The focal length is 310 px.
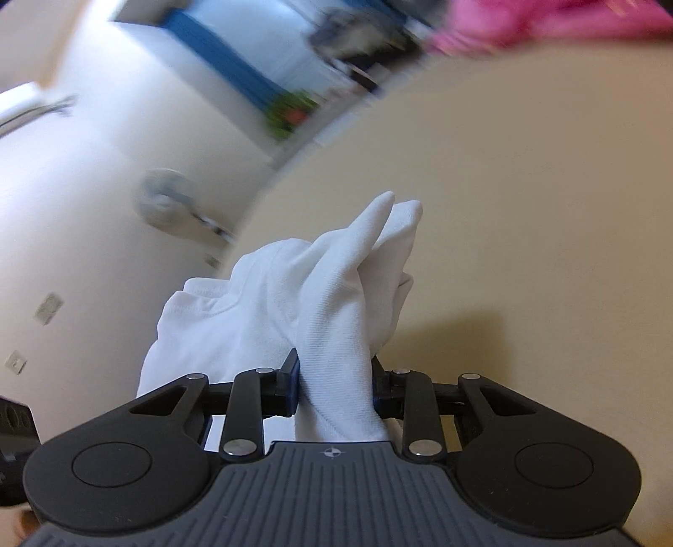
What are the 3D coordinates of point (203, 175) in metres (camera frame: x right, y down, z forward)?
(-0.967, -0.802, 2.185)

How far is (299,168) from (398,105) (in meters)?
0.577

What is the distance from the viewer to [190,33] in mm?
1978

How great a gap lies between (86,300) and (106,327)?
207mm

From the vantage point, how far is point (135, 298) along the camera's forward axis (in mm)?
1774

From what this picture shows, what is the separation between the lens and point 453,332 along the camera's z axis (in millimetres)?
293

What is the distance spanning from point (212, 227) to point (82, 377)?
4.653ft

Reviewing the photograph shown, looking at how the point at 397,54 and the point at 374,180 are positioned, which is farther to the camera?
the point at 397,54

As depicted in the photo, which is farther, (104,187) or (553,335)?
(104,187)

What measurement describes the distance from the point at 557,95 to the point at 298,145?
191.1 centimetres

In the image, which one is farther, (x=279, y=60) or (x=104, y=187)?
(x=279, y=60)

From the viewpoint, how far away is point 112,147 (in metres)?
2.011

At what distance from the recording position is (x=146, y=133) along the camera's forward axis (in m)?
1.970

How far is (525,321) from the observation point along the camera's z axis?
24.0 cm

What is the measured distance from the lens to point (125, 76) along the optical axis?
5.501ft

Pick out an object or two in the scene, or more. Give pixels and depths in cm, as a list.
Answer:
- table (526, 211): 31.1 cm

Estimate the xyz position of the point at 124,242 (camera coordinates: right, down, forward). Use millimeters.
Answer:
(-1428, -273, 1864)

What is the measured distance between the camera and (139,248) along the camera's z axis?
76.70 inches
